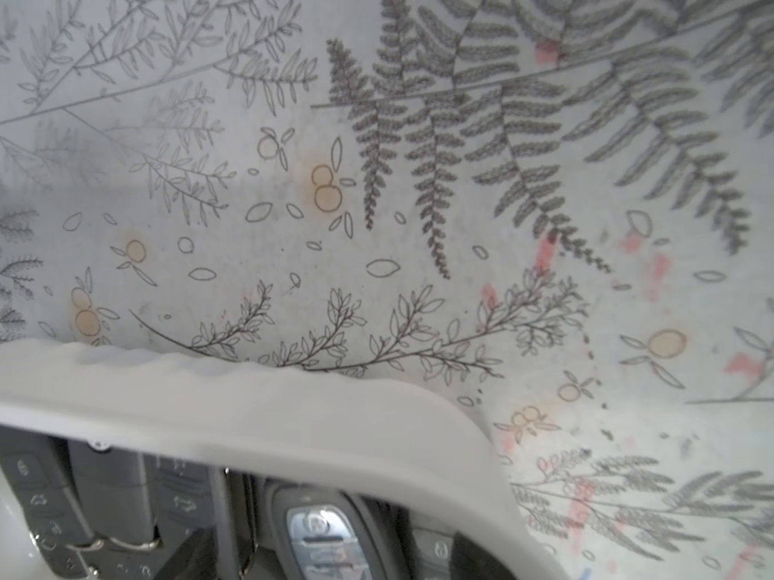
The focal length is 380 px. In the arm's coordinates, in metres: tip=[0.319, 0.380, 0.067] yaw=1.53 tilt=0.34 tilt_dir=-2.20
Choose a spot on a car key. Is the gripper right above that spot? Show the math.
Car key: pixel (333, 557)
Where the gripper would land: (372, 442)
Offset right in the image ≈ -0.006 m
Offset up in the image ≈ -0.024 m
Image right, in the arm's axes = (cos(yaw), sin(yaw)) = (cos(1.53), sin(1.53)) = (0.041, 0.999)
Image up, in the arm's axes = (-sin(yaw), cos(yaw)) = (-0.999, 0.041)
Move = offset right × image right + offset up × image up = -0.006 × (0.041, 0.999) + (-0.024) × (-0.999, 0.041) = (0.024, -0.007) m
New position = tip + move = (0.319, 0.380) + (0.024, -0.007) = (0.343, 0.373) m
Distance to move = √(0.024² + (-0.007)²) = 0.025 m
Lined up (within 0.02 m)? 0.025 ≥ 0.02, so no
